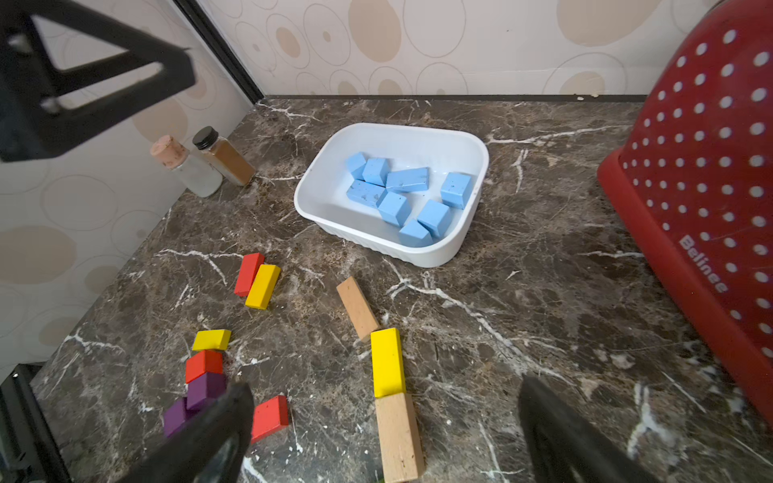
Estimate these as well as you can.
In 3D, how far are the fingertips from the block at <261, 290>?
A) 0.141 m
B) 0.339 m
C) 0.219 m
B) 0.339 m
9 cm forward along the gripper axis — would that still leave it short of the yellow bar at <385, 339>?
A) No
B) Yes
B) Yes
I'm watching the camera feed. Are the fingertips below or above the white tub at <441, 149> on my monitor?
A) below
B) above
A) below
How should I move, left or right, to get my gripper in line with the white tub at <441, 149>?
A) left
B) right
B) right
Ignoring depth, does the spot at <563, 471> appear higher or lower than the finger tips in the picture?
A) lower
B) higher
A) lower
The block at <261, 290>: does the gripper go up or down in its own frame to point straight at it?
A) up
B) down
B) down
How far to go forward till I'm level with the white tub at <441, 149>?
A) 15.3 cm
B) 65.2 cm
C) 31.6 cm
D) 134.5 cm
C) 31.6 cm
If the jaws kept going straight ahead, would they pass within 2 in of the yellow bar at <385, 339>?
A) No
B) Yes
A) No
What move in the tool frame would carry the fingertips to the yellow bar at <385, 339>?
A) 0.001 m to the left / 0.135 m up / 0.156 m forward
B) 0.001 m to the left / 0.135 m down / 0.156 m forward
B) 0.001 m to the left / 0.135 m down / 0.156 m forward
